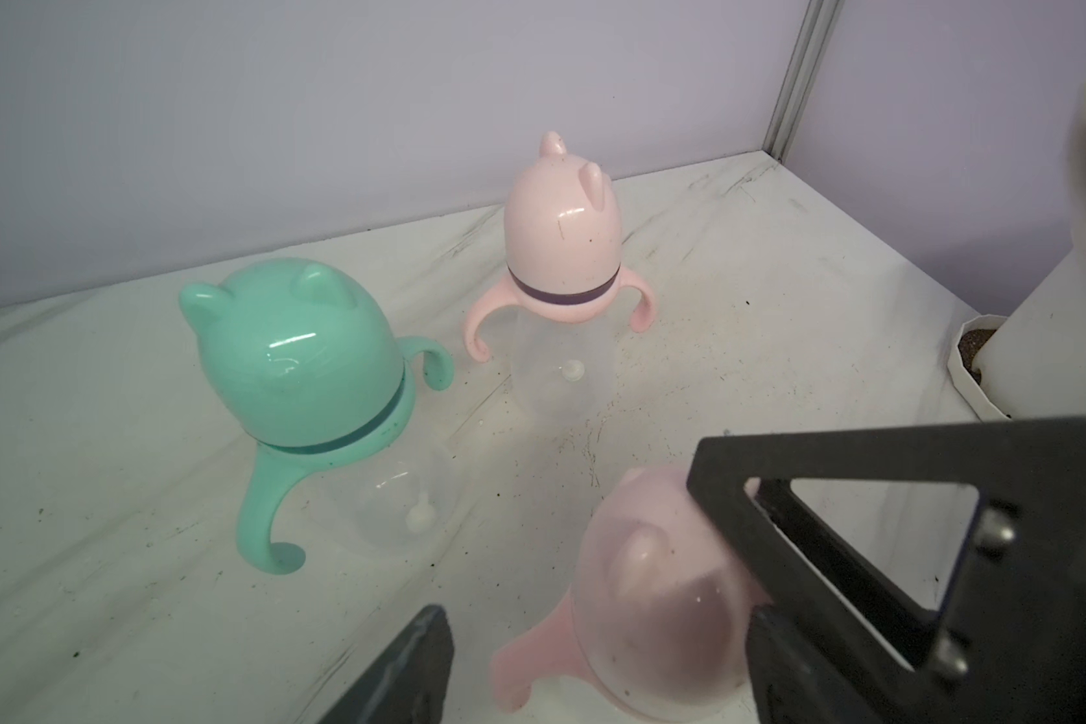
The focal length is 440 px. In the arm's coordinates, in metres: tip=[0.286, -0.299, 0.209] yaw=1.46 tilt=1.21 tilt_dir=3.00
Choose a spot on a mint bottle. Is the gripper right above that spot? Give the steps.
Mint bottle: at (304, 364)
Spot straight below the gripper: (596, 669)
Error right in the image ≈ -0.109 m
Error up in the image ≈ 0.086 m
Image right, in the arm's axes = (cos(yaw), sin(yaw)) = (cos(1.46), sin(1.46)) = (0.111, 0.994)
Image up, in the arm's axes = (-sin(yaw), cos(yaw)) = (-0.994, 0.111)
Move = error right * image right + error up * image up = -0.109 * (0.111, 0.994) + 0.086 * (-0.994, 0.111) = (-0.098, -0.099) m
New position = tip + move = (0.286, -0.299) + (-0.098, -0.099) = (0.188, -0.398) m
Length of the move = sqrt((-0.098)^2 + (-0.099)^2) = 0.139 m
Lined up (within 0.02 m)? 0.139 >= 0.02, so no
